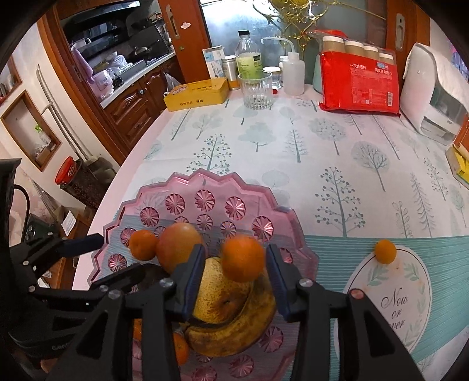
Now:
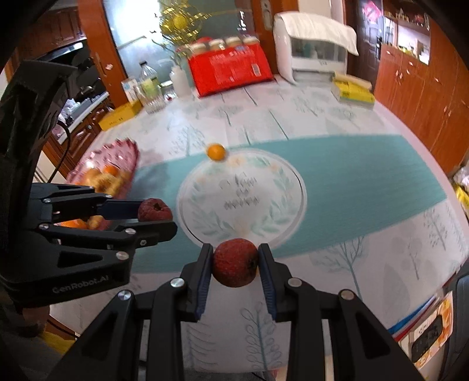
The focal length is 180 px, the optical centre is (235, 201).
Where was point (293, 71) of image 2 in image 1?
[423, 118]
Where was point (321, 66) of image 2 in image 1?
[446, 124]
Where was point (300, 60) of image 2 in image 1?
[433, 110]
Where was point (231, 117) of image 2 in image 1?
[381, 173]
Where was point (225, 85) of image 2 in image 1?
[359, 106]
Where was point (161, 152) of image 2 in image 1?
[300, 211]
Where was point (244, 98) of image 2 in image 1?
[382, 139]
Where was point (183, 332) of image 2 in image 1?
out of view
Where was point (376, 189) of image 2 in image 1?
out of view
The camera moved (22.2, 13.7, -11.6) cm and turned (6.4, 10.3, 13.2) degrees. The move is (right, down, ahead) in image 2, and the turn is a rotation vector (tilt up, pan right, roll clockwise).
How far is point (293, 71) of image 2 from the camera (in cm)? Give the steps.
Match in image 1: (423, 118)
Lens distortion: too large to triangulate
Depth by eye ≈ 47.5 cm
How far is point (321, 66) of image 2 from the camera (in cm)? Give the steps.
Match in image 1: (446, 124)
Lens distortion: too large to triangulate
Depth by eye ≈ 43.6 cm
